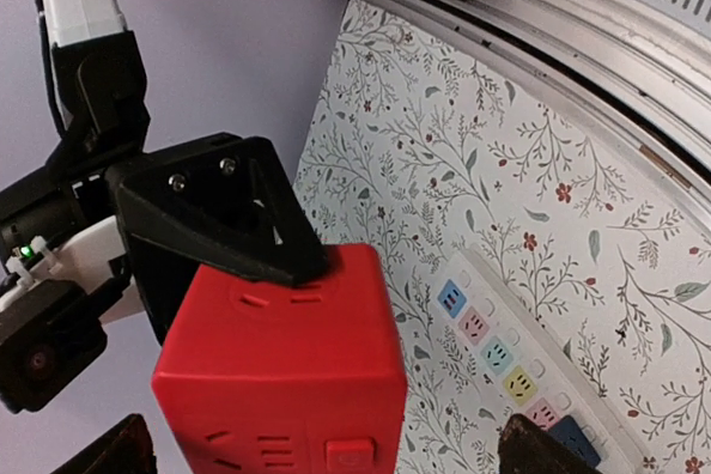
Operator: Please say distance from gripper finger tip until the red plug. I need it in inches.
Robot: around 1.0 inches
